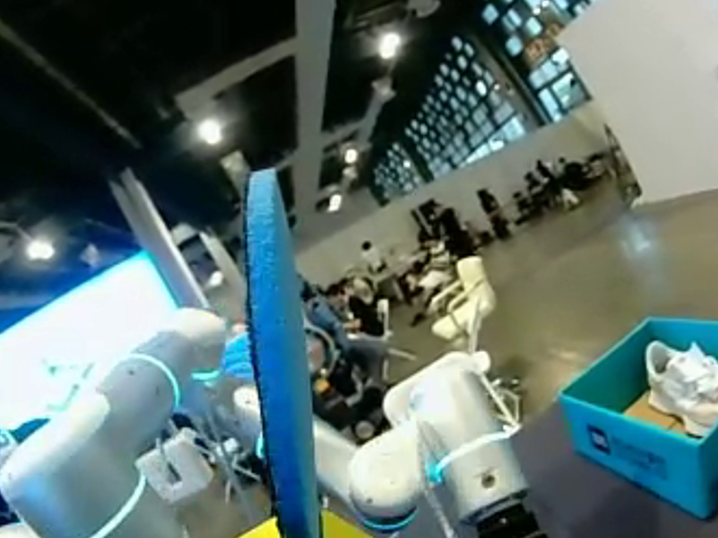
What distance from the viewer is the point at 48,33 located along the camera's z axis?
10.895ft

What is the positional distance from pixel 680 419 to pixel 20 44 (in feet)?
17.151

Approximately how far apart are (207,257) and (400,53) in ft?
14.838

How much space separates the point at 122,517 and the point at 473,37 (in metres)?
8.166

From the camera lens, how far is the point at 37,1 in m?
2.946

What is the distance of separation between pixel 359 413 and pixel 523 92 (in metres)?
5.970

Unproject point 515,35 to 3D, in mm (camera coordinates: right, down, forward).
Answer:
(2595, -3884, 6500)

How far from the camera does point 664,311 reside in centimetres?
278.2

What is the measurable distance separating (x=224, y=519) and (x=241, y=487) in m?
0.480

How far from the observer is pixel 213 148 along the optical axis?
6.448m

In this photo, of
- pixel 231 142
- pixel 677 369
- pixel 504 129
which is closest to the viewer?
pixel 677 369

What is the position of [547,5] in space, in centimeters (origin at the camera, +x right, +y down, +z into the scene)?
(282.2, -396.8, 551.9)

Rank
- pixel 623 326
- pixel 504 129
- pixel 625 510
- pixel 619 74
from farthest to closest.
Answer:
pixel 504 129 > pixel 619 74 > pixel 623 326 > pixel 625 510

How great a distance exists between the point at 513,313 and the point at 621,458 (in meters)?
4.317

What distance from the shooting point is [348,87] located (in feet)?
22.848

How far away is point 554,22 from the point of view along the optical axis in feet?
18.440

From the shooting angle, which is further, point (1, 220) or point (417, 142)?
point (417, 142)

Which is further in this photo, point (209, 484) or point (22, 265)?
point (22, 265)

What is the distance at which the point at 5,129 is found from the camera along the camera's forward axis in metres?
3.736

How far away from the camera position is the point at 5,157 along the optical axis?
3.991 m

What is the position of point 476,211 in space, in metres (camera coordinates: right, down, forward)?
(1.948, -0.992, 7.433)

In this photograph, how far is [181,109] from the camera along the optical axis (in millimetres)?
5405

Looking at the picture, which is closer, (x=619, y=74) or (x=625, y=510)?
(x=625, y=510)
